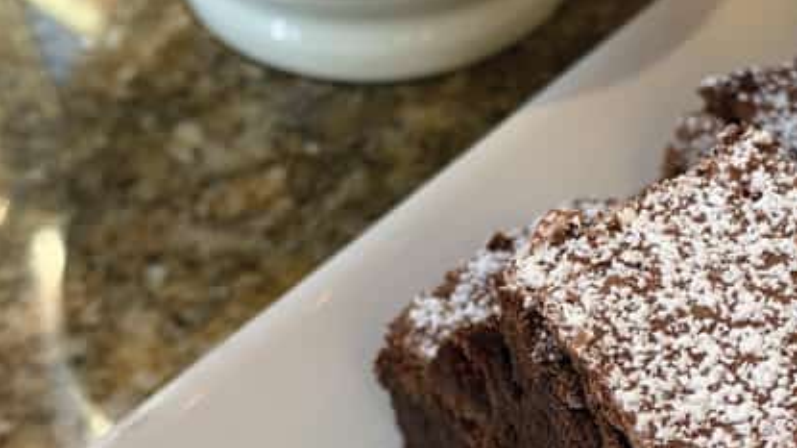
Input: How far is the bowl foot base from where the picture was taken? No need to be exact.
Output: About 13 inches from the camera.
